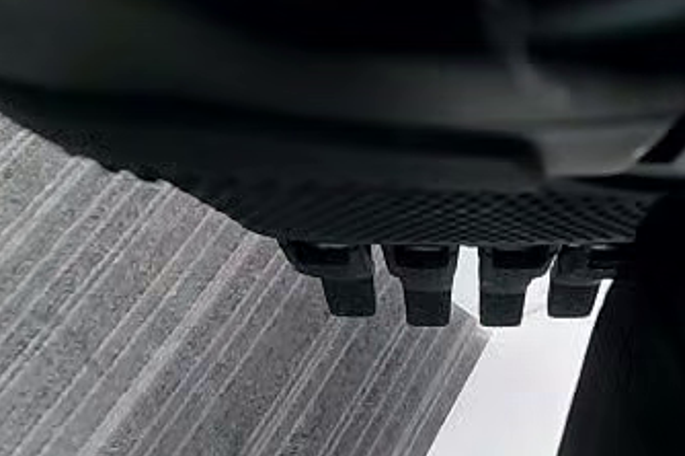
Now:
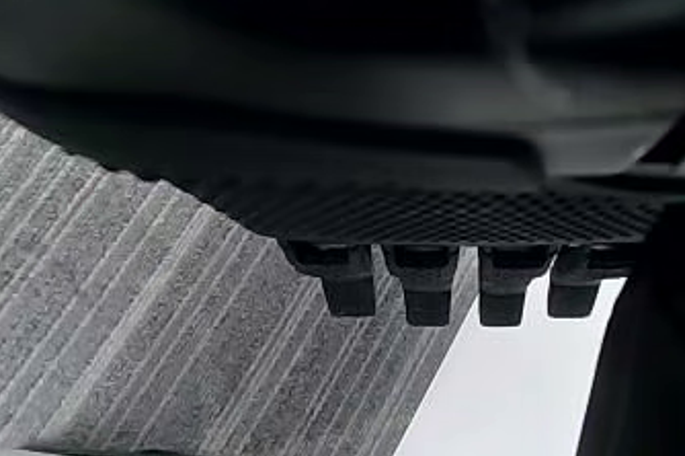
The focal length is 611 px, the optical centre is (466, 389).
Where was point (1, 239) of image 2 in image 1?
[18, 309]
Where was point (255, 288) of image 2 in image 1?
[260, 357]
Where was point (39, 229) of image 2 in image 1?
[55, 300]
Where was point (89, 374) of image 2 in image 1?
[94, 441]
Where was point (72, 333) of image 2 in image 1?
[81, 400]
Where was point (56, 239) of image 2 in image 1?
[71, 310]
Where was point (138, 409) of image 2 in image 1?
out of view
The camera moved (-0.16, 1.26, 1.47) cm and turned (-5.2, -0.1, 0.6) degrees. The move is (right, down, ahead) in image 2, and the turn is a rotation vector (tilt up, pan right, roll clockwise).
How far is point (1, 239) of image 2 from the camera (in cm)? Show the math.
In image 1: (18, 309)
Lens distortion: small
Without the rotation = (18, 309) rotated by (5.2, 0.1, -0.6) degrees = (11, 257)
Shift in y = 257 - 239 = 18 px
Pixels from centre = 257 - 389 = -132 px
Depth = (focal length * move down - pixels from centre * move ahead) / shift = (611 * 1.26 - (-132) * 1.47) / 18 = (769.86 - (-194.04)) / 18 = 963.9 / 18 = 53.5 cm
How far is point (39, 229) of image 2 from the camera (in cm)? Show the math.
In image 1: (55, 300)
Lens distortion: small
Without the rotation = (55, 300) rotated by (5.2, 0.1, -0.6) degrees = (48, 247)
Shift in y = 247 - 229 = 18 px
Pixels from centre = 247 - 389 = -142 px
Depth = (focal length * move down - pixels from centre * move ahead) / shift = (611 * 1.26 - (-142) * 1.47) / 18 = (769.86 - (-208.74)) / 18 = 978.6 / 18 = 54.4 cm
